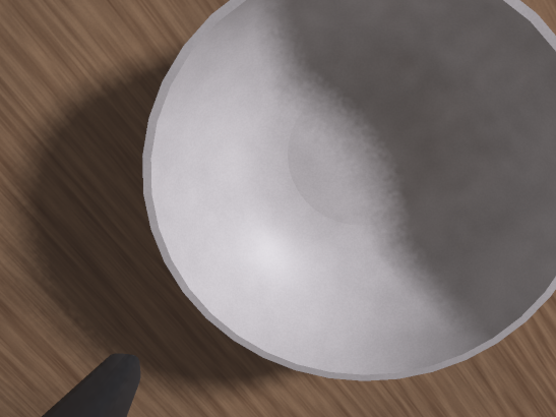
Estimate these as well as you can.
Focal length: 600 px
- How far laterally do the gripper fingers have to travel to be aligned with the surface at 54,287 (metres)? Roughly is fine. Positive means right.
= -0.14
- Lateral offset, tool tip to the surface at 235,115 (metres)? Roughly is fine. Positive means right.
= -0.04
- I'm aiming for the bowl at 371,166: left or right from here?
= right
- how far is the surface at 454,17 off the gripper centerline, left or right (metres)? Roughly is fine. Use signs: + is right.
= +0.04
